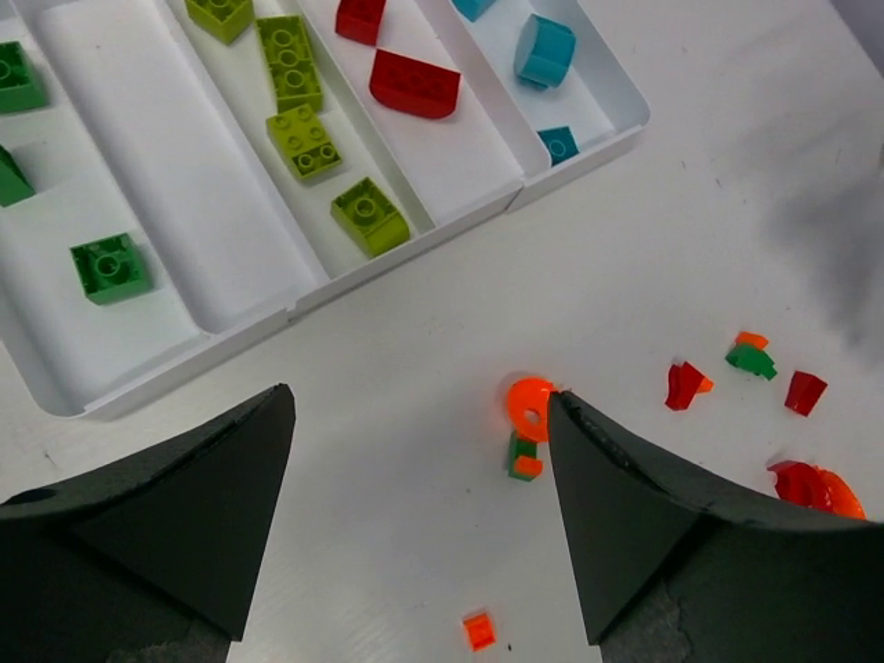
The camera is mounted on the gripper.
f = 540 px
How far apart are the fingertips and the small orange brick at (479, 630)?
Looks like 25.3 centimetres.

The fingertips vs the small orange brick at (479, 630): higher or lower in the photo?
In the photo, the fingertips appear higher than the small orange brick at (479, 630).

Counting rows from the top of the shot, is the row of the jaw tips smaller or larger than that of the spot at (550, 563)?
The row number is smaller for the jaw tips.

